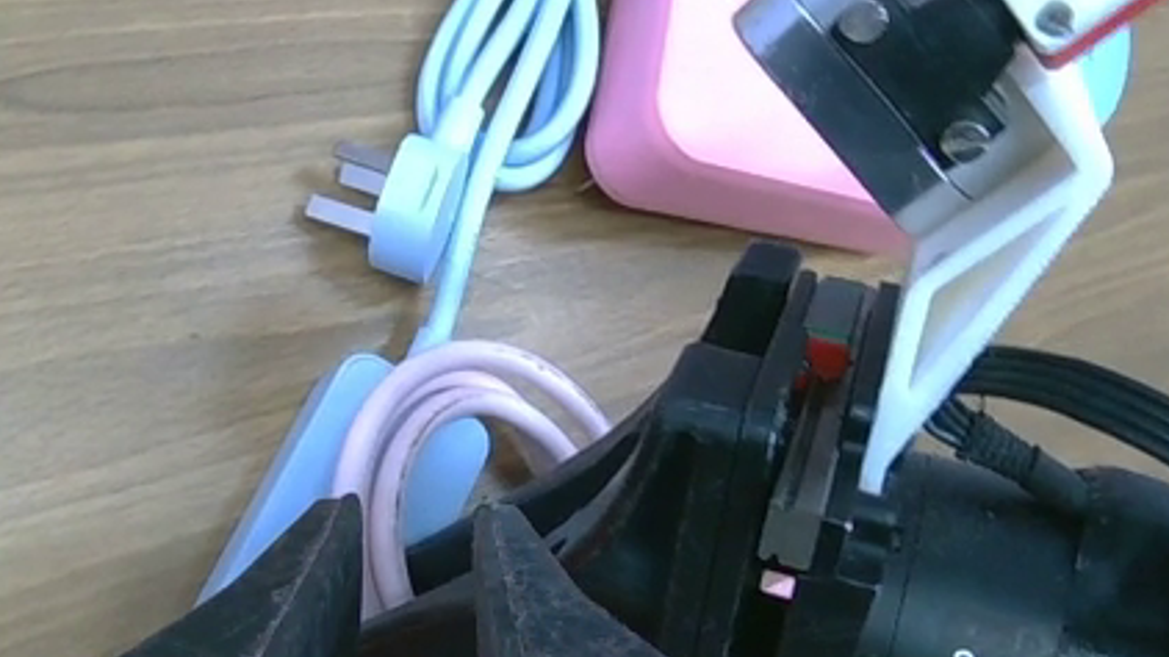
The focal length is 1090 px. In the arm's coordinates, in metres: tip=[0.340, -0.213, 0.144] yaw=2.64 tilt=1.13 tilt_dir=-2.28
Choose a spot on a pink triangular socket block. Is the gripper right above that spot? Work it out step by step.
Pink triangular socket block: at (693, 137)
Spot straight below the gripper: (416, 521)
Gap right in the image ~ 0.109 m
Gap up in the image ~ 0.111 m
Image right, in the arm's axes = (cos(yaw), sin(yaw)) = (cos(2.64), sin(2.64)) = (-0.877, 0.481)
Image up, in the arm's axes = (-sin(yaw), cos(yaw)) = (-0.481, -0.877)
Move = gap right * image right + gap up * image up = 0.109 * (-0.877, 0.481) + 0.111 * (-0.481, -0.877) = (-0.149, -0.045) m
New position = tip + move = (0.340, -0.213) + (-0.149, -0.045) = (0.191, -0.258) m
Distance to move = sqrt((-0.149)**2 + (-0.045)**2) = 0.156 m
Lined up (within 0.02 m)? 0.156 >= 0.02, so no
